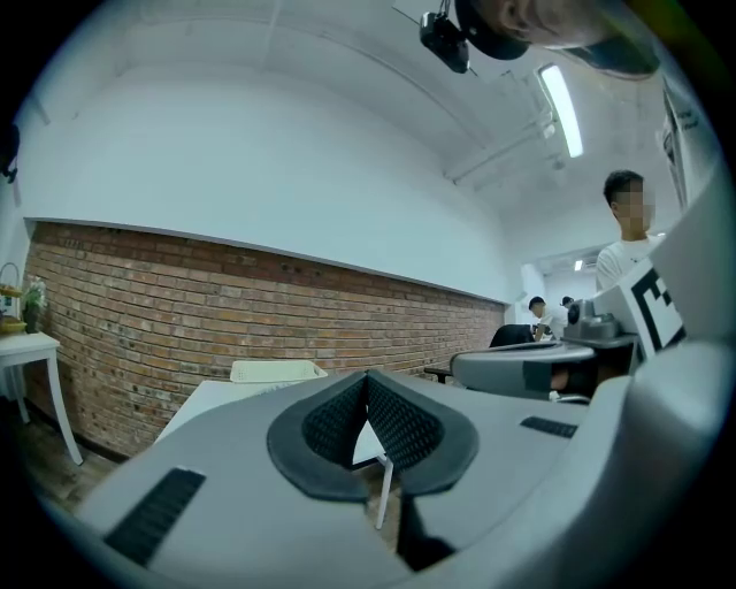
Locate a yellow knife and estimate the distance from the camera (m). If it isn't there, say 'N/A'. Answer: N/A
